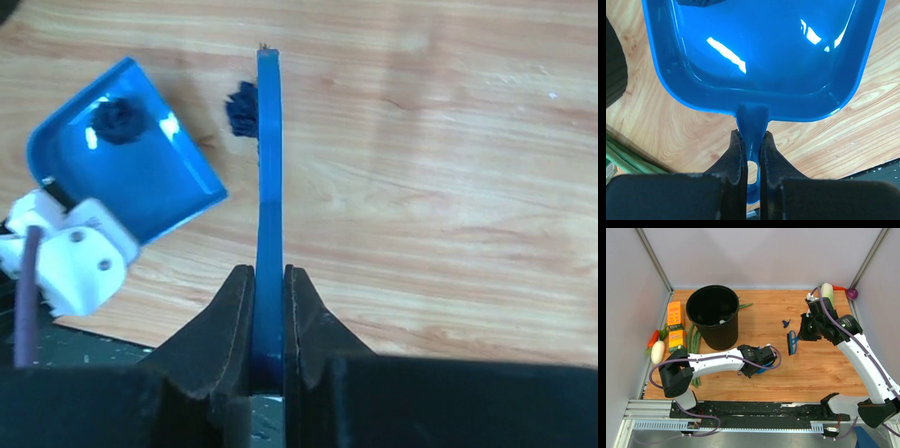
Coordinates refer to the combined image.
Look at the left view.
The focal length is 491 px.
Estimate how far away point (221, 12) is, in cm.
37.8
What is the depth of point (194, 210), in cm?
38.1
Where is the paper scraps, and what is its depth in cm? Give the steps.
Pixel: (242, 111)
Opposite edges: (241, 81), (241, 136)
Apparent size = 136 − 81 = 55 px
Physical size ≈ 4.3 cm
Distance = focal length × physical size ÷ apparent size = 491 × 4.3 ÷ 55 = 38.4 cm
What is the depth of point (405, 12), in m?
0.347
